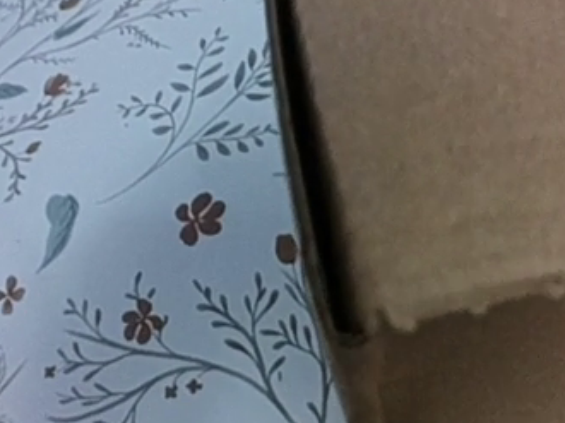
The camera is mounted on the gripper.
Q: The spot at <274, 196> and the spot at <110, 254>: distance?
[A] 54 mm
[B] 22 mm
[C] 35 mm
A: A
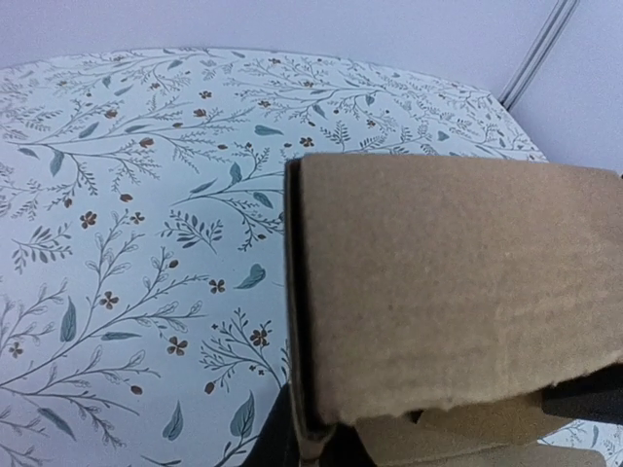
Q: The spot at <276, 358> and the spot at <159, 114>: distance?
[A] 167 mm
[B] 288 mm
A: B
